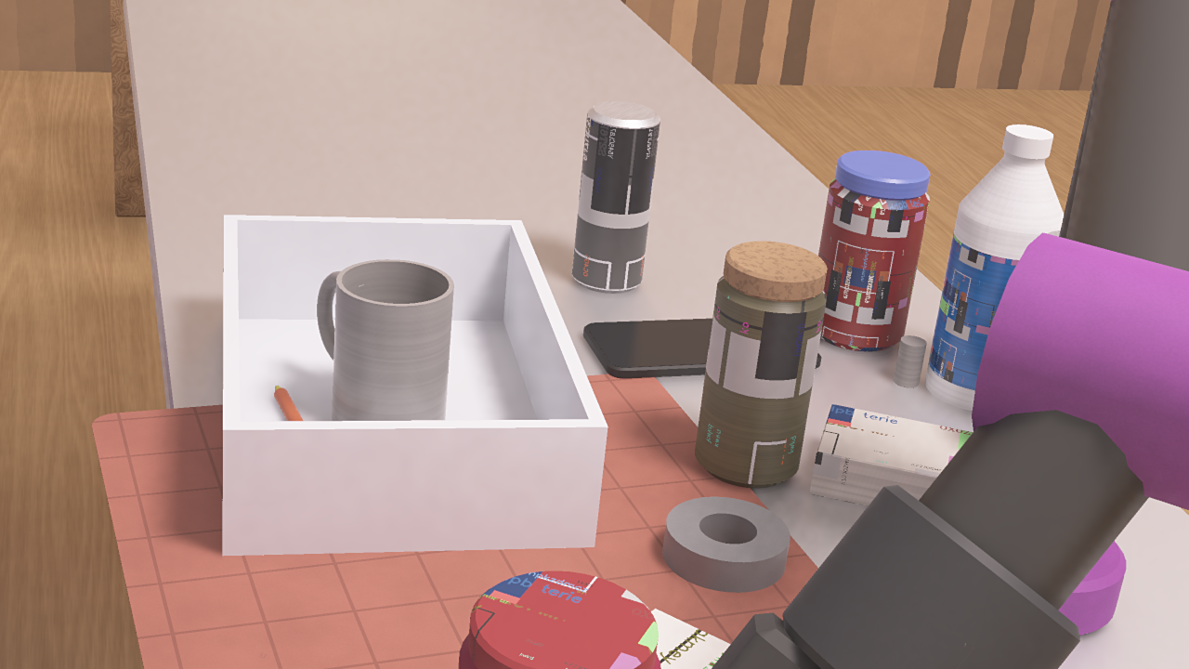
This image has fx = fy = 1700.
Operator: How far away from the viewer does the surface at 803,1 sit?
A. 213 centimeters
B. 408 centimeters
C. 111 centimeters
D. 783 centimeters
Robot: B
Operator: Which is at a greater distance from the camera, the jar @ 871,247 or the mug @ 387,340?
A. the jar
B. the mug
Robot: A
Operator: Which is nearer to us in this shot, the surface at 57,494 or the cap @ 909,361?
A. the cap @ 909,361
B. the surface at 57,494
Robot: A
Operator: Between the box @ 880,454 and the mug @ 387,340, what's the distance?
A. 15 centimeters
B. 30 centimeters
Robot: B
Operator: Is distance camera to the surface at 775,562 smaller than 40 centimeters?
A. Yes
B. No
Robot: B
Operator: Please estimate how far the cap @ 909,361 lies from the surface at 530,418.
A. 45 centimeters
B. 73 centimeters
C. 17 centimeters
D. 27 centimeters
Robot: D
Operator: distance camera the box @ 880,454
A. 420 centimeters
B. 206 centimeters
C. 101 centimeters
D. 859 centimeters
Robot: C
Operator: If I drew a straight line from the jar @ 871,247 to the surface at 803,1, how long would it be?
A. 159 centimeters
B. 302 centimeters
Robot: B
